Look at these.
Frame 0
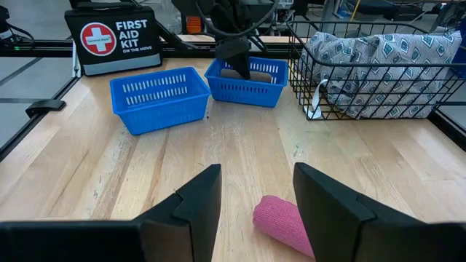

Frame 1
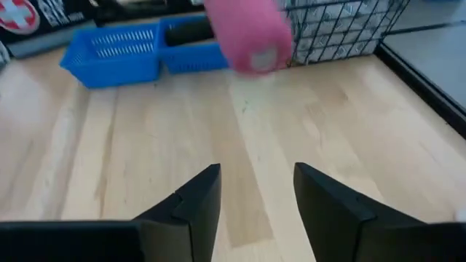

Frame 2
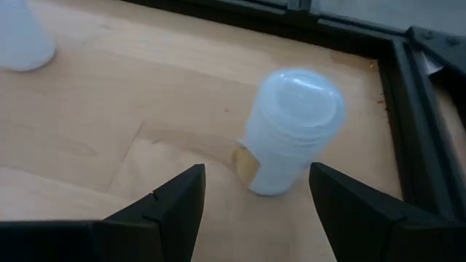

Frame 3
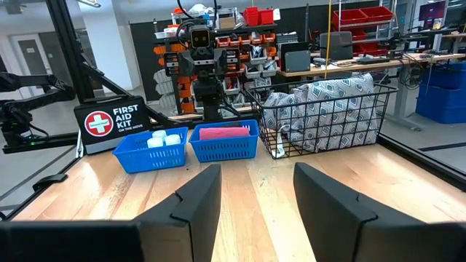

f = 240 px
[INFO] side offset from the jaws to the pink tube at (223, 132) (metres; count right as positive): -0.037
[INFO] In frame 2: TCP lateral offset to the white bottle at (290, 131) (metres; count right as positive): +0.007
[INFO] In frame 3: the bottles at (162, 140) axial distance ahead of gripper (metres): 0.383
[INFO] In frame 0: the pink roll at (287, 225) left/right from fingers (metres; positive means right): +0.043
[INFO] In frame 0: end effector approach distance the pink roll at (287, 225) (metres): 0.097
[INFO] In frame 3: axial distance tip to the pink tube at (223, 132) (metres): 0.374
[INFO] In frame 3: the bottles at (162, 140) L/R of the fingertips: left
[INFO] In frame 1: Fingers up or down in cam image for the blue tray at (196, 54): up
